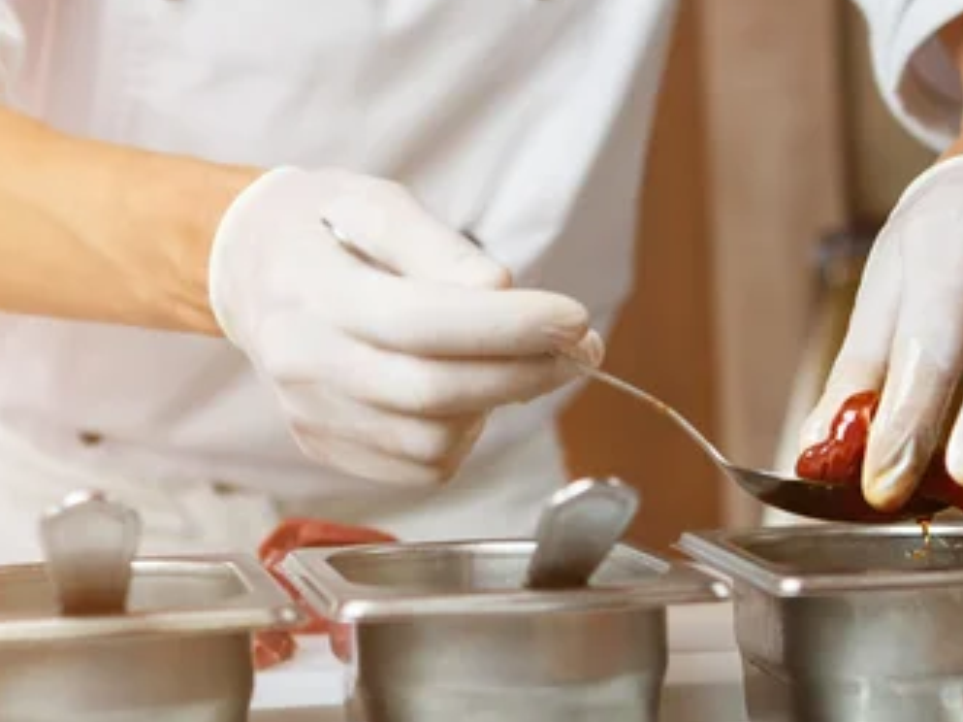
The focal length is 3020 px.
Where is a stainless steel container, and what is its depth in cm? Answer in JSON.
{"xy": [903, 636], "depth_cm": 81.9}
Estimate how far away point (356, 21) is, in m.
1.187
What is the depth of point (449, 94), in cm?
122.5
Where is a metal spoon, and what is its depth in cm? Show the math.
Location: (740, 475)
Edge pixels: (321, 219), (926, 516)
Span in the image = sqrt((926 - 321)**2 + (516 - 219)**2) = 674 px
Real span ~ 20.7 cm
Distance from the camera = focal length * real span / span in the image = 3020 * 20.7 / 674 = 92.8 cm
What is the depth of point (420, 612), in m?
0.783
